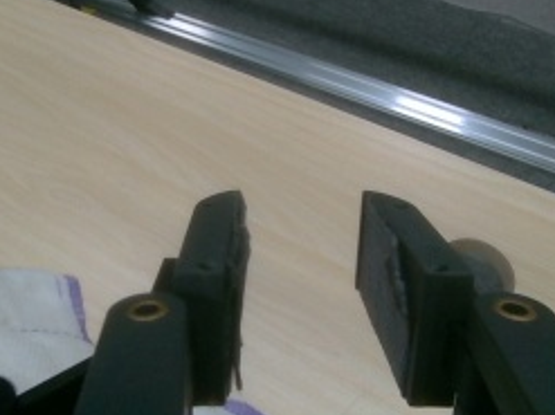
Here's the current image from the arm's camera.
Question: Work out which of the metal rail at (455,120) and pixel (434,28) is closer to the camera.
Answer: The metal rail at (455,120) sits closer.

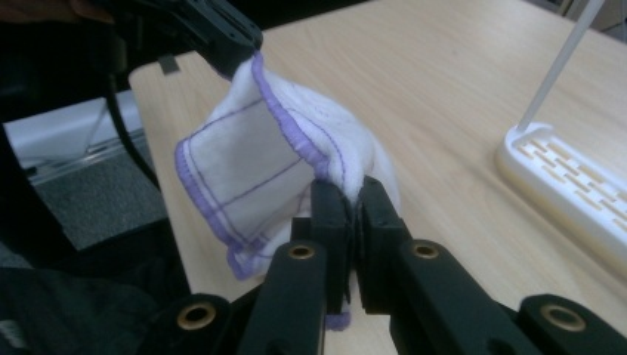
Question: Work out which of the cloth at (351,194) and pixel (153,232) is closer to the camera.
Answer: The cloth at (351,194) sits closer.

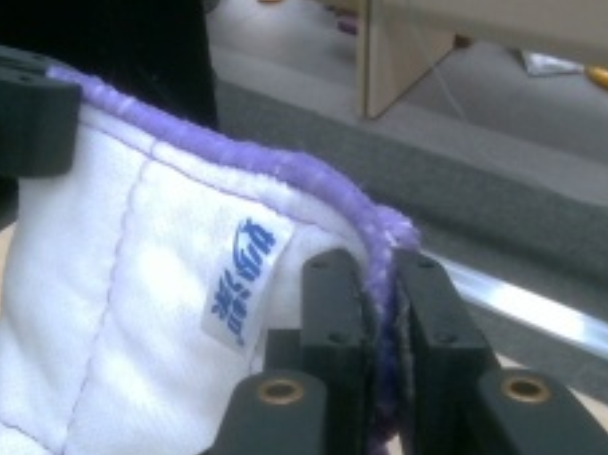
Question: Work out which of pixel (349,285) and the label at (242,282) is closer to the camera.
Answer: Pixel (349,285) sits closer.

